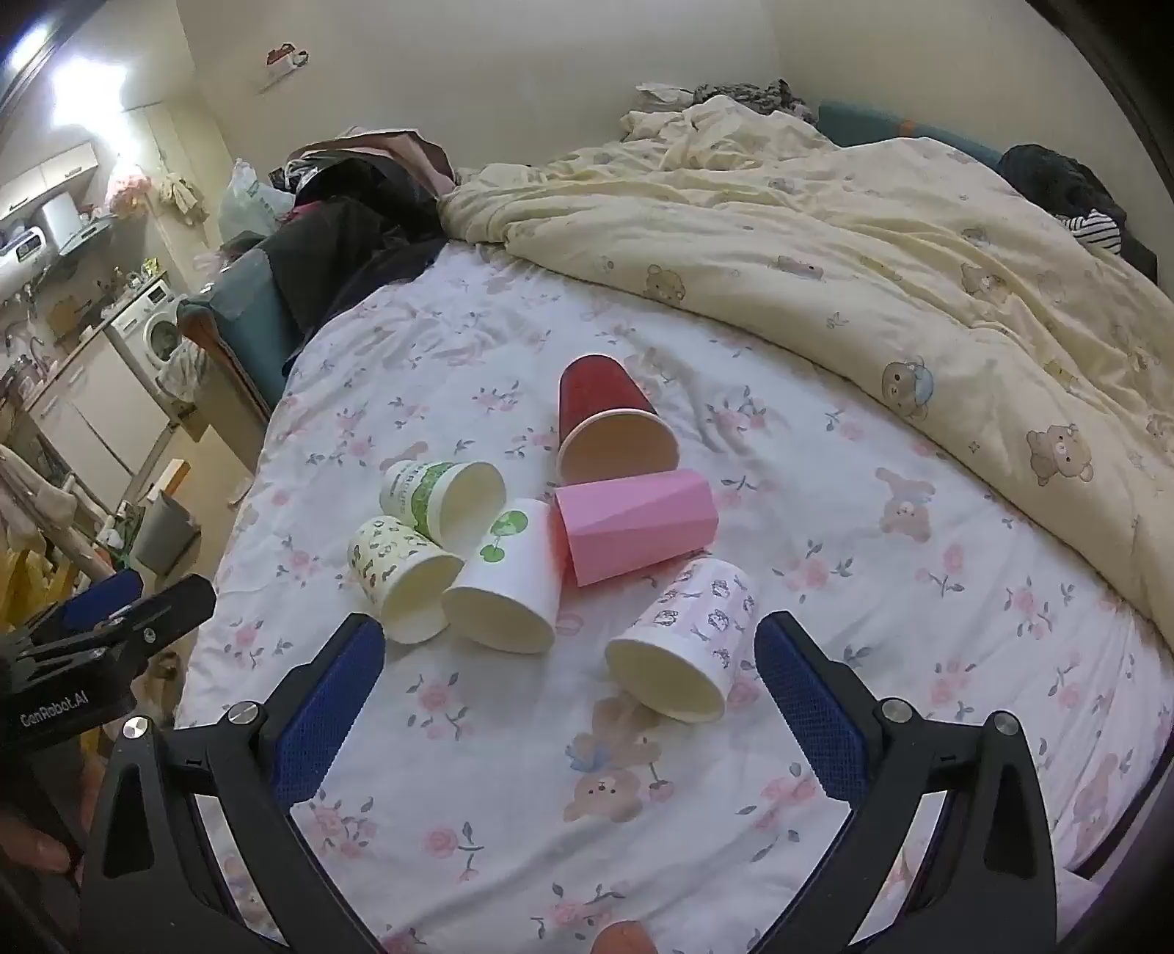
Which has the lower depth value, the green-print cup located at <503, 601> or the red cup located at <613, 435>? green-print cup
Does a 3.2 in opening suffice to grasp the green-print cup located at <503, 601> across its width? Yep
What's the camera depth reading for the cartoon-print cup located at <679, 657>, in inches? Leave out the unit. 7.4
